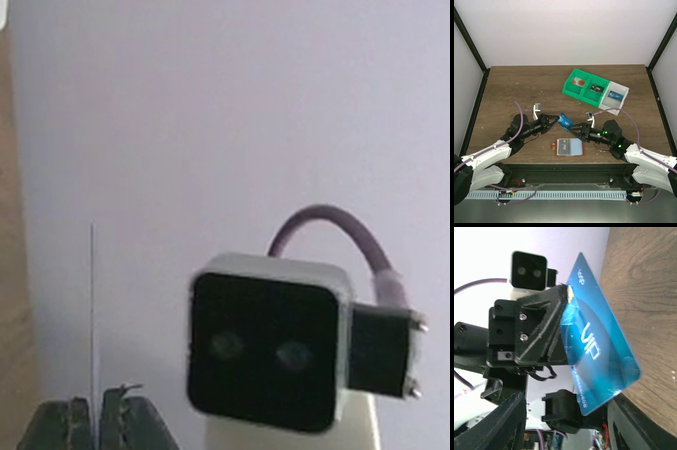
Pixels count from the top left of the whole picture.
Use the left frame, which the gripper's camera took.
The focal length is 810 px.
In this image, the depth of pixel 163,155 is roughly seventy-five centimetres.
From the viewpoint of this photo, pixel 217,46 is seventy-five centimetres away.
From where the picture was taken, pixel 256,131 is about seventy-five centimetres away.
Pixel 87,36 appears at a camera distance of seventy-five centimetres.
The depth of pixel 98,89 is seventy-five centimetres.
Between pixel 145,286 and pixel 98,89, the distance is nineteen centimetres.
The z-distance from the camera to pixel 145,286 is seventy-five centimetres.
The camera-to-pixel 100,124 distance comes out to seventy-five centimetres.
